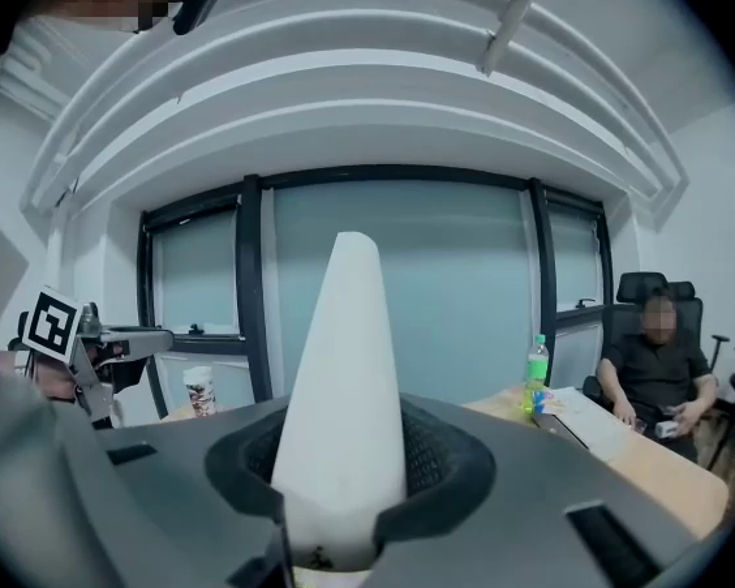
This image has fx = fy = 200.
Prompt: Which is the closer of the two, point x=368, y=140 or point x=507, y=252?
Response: point x=368, y=140

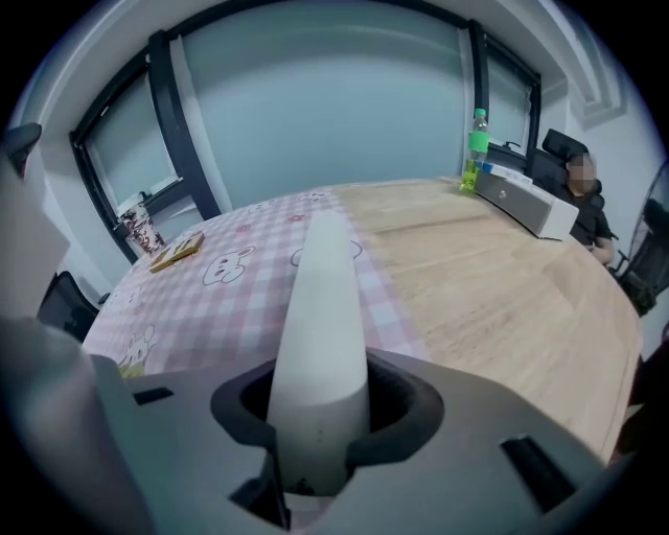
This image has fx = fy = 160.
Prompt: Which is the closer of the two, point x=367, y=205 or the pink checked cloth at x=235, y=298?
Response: pink checked cloth at x=235, y=298

